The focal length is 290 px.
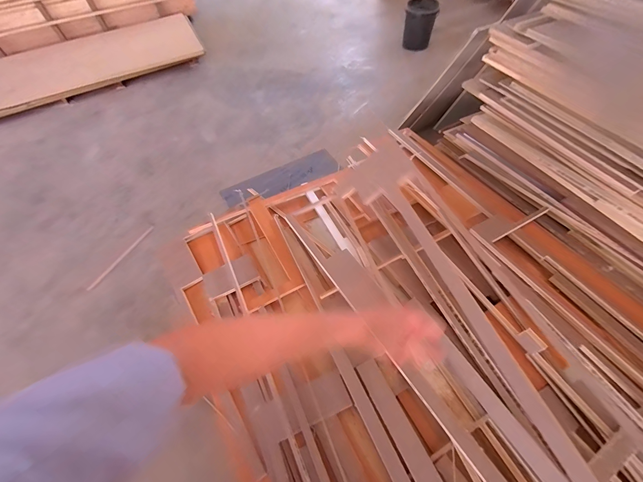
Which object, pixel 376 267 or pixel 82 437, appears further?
pixel 376 267

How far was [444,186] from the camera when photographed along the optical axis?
51.13 inches

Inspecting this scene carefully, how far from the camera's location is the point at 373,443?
766mm

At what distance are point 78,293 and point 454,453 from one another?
2.099m

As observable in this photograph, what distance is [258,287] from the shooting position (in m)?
1.061

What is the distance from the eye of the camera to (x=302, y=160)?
154.9 cm

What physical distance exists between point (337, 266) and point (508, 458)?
2.372 feet

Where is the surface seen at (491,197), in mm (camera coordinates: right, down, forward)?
(821, -212, 1404)

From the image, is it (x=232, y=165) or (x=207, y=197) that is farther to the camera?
(x=232, y=165)

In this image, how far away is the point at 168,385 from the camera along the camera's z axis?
0.267 metres

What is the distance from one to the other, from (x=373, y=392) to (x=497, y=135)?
4.097 feet

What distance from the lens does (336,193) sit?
1.202m

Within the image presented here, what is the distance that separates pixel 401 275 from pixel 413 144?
0.833 m

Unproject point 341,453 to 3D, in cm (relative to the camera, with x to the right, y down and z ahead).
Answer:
(5.2, 55.4, 75.7)

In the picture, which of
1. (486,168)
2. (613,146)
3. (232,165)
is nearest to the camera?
(613,146)

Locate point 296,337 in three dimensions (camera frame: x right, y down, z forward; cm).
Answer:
(-3.0, 11.7, 35.1)

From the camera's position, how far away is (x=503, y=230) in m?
1.130

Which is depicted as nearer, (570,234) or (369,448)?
(369,448)

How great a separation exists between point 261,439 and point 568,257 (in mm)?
1349

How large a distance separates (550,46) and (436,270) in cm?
90.6

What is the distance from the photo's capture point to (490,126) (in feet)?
4.481

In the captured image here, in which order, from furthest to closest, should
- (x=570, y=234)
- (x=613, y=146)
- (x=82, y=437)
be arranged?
(x=570, y=234) > (x=613, y=146) > (x=82, y=437)

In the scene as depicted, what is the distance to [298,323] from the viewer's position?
35.7cm
